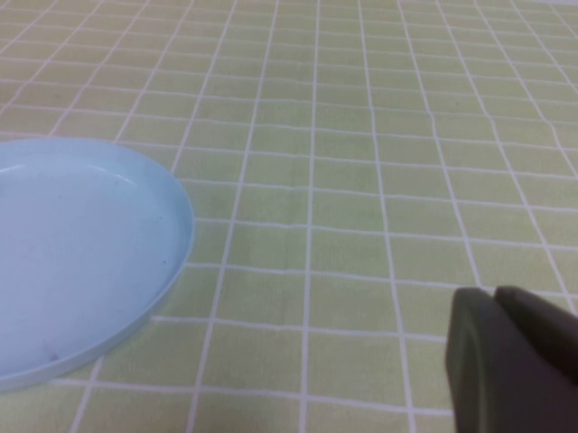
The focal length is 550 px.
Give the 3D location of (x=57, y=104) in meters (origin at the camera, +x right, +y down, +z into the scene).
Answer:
(-0.185, -0.100, 0.444)

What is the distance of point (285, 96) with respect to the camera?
0.480 metres

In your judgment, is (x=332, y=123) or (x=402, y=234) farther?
(x=332, y=123)

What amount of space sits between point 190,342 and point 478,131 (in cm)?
30.6

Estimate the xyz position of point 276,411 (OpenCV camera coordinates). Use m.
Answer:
(-0.005, 0.086, 0.257)

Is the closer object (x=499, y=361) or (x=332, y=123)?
(x=499, y=361)

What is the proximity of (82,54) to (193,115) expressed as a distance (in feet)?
0.484

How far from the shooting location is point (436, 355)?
0.939 feet

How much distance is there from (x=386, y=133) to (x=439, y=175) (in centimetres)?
6.3

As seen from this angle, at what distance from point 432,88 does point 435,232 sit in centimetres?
20.2

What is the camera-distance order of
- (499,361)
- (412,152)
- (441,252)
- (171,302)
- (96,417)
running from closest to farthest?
(499,361) < (96,417) < (171,302) < (441,252) < (412,152)

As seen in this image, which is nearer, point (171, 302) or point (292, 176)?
point (171, 302)

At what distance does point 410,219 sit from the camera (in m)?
0.367

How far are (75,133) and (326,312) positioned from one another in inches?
9.62

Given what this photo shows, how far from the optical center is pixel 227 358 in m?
0.277

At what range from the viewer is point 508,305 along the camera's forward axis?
10.5 centimetres

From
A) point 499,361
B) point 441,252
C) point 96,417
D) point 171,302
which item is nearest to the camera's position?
point 499,361

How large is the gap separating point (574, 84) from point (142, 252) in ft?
1.463

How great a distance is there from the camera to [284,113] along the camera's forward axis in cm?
45.9

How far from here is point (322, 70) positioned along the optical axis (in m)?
0.521

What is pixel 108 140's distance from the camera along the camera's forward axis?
0.412m

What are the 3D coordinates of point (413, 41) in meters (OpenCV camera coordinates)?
(0.133, -0.199, 0.585)

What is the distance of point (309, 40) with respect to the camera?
0.569 meters
